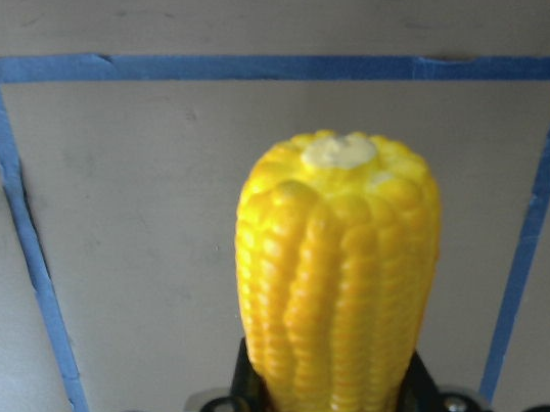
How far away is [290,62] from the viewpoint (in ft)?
0.611

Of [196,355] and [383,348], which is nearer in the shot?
[383,348]

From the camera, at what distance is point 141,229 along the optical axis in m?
0.226

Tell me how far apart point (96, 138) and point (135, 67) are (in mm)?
37

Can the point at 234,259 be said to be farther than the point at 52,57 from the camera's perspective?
Yes

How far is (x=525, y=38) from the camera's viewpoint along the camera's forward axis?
0.180 m

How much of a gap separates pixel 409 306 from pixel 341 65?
0.355 feet

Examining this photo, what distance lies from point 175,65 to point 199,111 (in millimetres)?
21

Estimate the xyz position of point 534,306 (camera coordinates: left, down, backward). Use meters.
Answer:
(-0.136, 0.053, -0.245)

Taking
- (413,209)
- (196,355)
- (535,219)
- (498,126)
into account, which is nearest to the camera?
(413,209)

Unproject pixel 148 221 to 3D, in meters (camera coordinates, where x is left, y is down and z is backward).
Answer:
(0.059, 0.007, -0.224)

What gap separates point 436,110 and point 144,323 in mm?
181

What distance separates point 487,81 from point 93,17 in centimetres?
15.7

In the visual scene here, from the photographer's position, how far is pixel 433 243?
11.0 cm

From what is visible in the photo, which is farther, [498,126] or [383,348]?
[498,126]

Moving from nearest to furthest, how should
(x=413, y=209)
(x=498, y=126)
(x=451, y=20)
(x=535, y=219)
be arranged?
1. (x=413, y=209)
2. (x=451, y=20)
3. (x=498, y=126)
4. (x=535, y=219)

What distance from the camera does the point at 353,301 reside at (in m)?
0.107

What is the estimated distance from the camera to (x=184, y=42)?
184 mm

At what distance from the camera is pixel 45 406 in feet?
0.945

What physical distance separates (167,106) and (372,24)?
0.089 metres

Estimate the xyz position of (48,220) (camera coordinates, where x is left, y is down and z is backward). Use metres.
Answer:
(0.106, 0.007, -0.224)

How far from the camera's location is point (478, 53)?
0.183m

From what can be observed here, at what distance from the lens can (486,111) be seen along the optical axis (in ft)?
0.639
